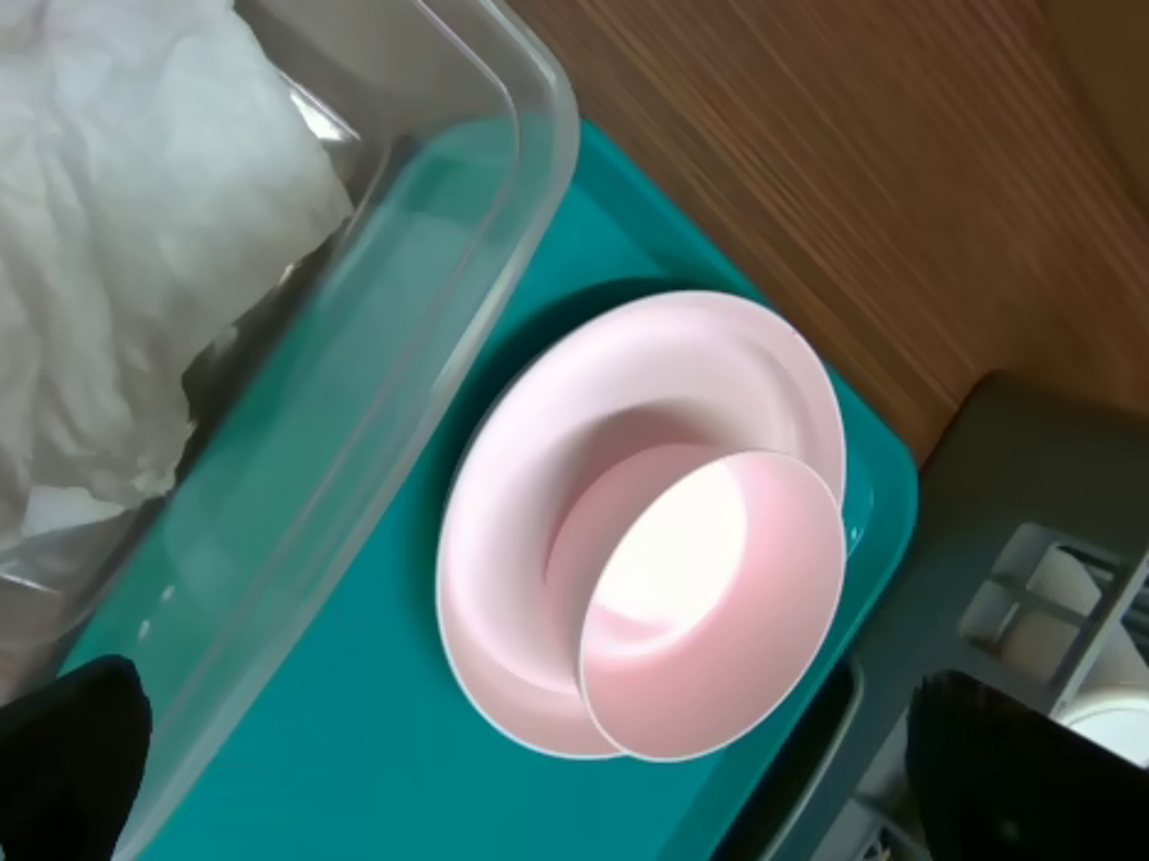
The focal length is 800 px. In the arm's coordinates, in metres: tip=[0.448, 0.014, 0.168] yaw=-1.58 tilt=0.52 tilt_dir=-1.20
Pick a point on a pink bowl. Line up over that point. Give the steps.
Pink bowl: at (695, 569)
Where the gripper would land: (264, 401)
Error right in the picture ~ 0.170 m
Error up in the picture ~ -0.092 m
Picture right, in the arm's axes = (cos(yaw), sin(yaw)) = (cos(-1.58), sin(-1.58)) = (-0.009, -1.000)
Picture up, in the arm's axes = (-sin(yaw), cos(yaw)) = (1.000, -0.009)
Move = error right * picture right + error up * picture up = 0.170 * (-0.009, -1.000) + (-0.092) * (1.000, -0.009) = (-0.094, -0.169) m
Goal = tip + move = (0.448, 0.014) + (-0.094, -0.169) = (0.354, -0.155) m
Distance to move = sqrt((-0.094)**2 + (-0.169)**2) = 0.193 m
Already lined up (within 0.02 m)? 0.193 >= 0.02, so no
